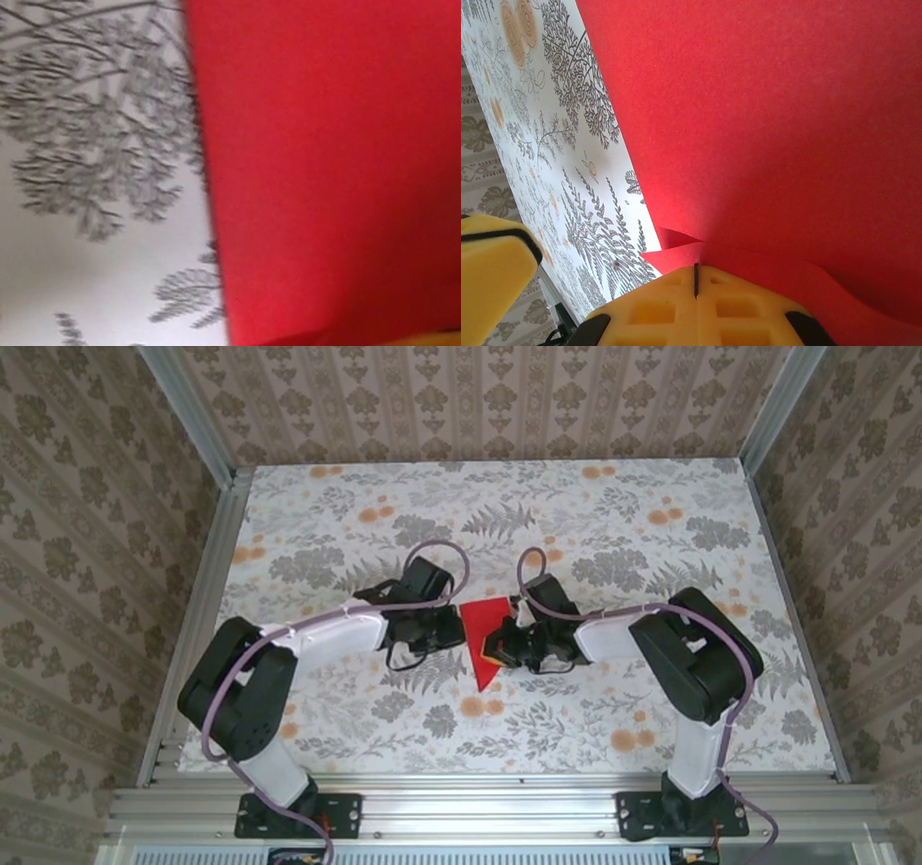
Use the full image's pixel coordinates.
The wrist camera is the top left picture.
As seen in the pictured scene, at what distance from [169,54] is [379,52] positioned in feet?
0.168

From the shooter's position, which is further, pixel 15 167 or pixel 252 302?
pixel 252 302

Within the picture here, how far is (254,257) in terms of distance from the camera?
13.4 cm

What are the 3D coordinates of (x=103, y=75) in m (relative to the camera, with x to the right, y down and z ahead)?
(-0.024, -0.018, 0.115)

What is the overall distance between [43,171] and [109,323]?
0.034 metres

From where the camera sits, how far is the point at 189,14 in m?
0.121

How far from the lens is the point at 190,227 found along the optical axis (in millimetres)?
127

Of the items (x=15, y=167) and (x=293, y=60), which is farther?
(x=293, y=60)

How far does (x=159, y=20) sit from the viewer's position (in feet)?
0.391

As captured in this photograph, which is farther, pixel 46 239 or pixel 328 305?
pixel 328 305

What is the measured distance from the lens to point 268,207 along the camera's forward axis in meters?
0.134

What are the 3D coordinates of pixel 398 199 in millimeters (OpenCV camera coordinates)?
(42, 7, 149)

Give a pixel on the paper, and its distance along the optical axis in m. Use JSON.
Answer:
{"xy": [352, 110], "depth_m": 0.140}

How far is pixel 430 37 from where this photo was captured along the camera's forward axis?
148 mm

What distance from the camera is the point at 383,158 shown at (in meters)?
0.145

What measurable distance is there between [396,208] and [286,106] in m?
0.041

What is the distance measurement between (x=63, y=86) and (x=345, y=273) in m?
0.078

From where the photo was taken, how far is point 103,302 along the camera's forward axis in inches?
4.71
